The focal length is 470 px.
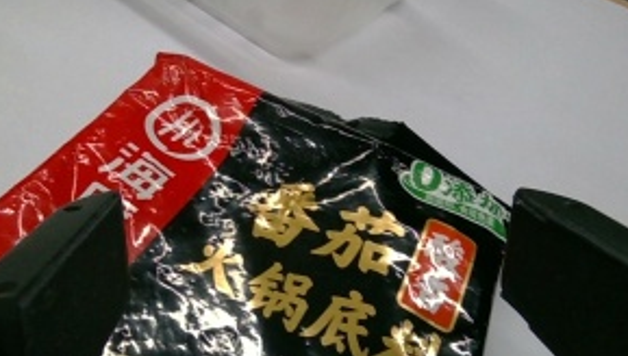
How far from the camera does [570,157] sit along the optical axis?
247 millimetres

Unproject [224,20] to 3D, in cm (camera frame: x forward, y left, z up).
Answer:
(25.5, 4.9, 8.6)

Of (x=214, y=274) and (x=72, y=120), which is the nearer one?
(x=214, y=274)

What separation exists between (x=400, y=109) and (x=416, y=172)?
87 millimetres

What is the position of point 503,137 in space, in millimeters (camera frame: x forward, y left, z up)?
(246, -94, 20)

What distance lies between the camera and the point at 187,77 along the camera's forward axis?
0.175 metres

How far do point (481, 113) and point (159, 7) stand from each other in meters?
0.183

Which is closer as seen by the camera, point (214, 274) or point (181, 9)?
point (214, 274)

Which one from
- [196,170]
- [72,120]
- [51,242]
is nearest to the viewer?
[51,242]

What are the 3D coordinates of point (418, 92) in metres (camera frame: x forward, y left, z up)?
(0.255, -0.055, 0.045)

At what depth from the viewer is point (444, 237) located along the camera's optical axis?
14.8cm

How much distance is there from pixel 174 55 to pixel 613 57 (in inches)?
11.52

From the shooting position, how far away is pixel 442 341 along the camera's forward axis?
0.129 metres

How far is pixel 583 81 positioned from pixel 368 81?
14.3cm

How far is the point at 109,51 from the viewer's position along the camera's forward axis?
8.82 inches

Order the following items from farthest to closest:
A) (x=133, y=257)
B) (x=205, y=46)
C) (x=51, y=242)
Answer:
(x=205, y=46)
(x=133, y=257)
(x=51, y=242)

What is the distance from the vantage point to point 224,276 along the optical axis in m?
0.134

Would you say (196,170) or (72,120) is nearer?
(196,170)

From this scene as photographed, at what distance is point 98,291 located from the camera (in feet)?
0.245

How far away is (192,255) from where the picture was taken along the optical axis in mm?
136

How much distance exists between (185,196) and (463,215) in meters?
0.089

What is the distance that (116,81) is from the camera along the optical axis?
0.692 ft

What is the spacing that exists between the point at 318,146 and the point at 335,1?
0.309ft
